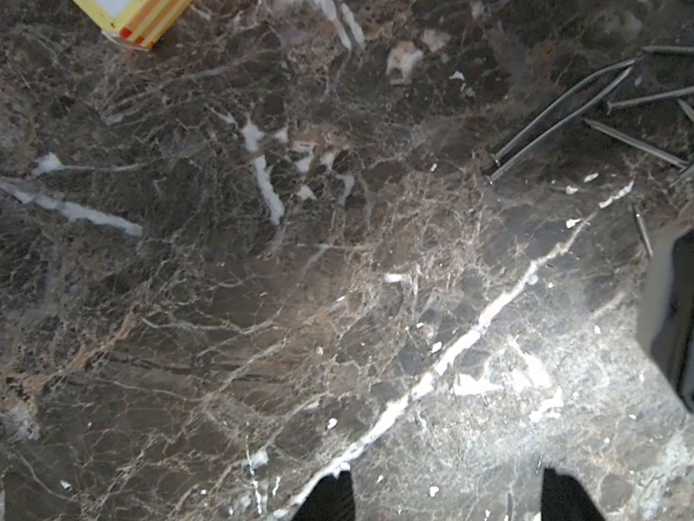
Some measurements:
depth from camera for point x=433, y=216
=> It's about 183 millimeters away.
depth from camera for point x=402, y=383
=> It's about 196 millimeters away.
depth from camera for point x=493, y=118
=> It's about 173 millimeters away.
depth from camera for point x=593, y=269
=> It's about 174 millimeters away.
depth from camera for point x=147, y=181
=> It's about 201 millimeters away.
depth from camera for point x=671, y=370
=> It's about 78 millimeters away.
